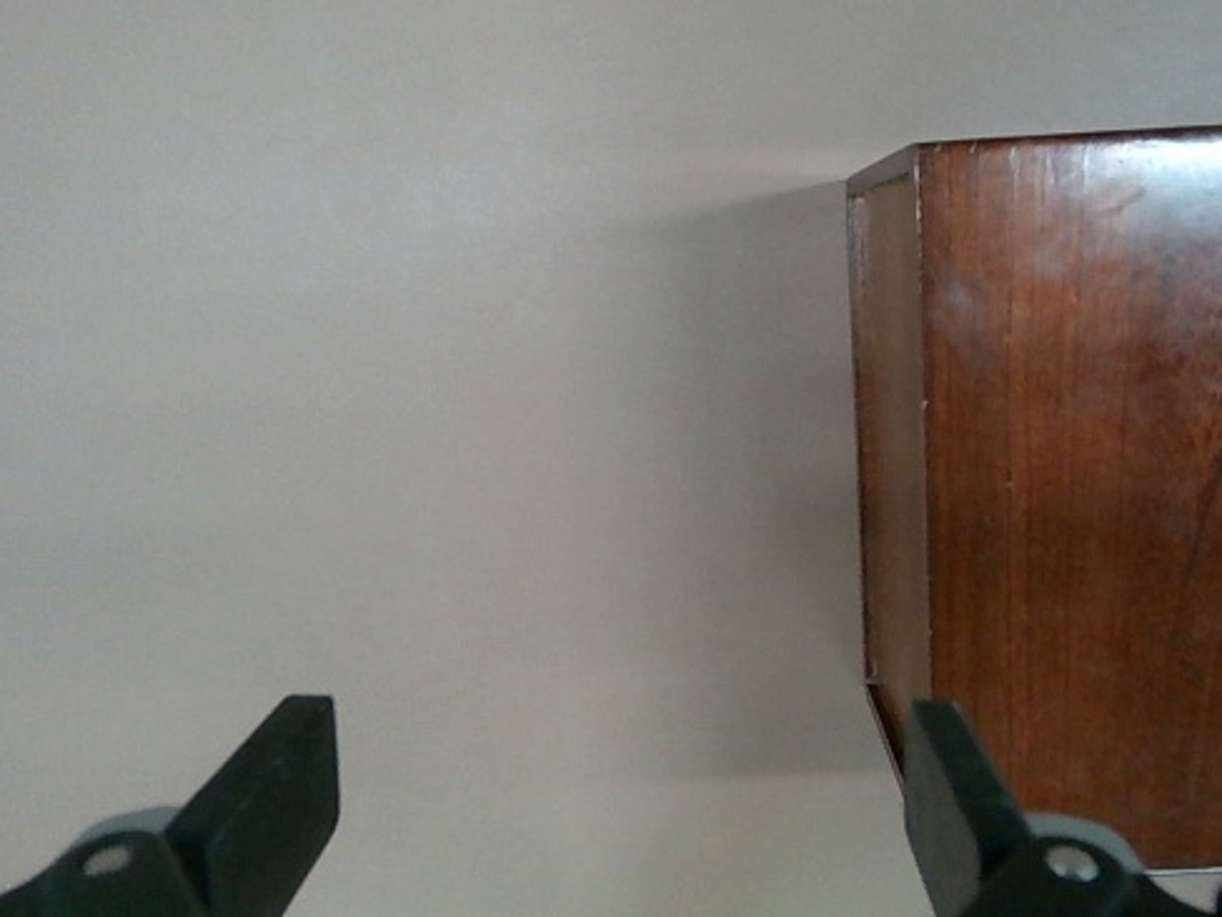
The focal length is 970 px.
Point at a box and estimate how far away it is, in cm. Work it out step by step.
Pixel: (1175, 499)
Edges: (1160, 133), (1176, 865)
Size in the image = sqrt((1176 - 1160)^2 + (865 - 133)^2) = 732 px
Real size: about 33.4 cm
Depth = focal length * real size / size in the image = 970 * 33.4 / 732 = 44.3 cm
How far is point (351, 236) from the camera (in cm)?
63.1
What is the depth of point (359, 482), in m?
0.65
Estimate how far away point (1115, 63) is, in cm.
60.6
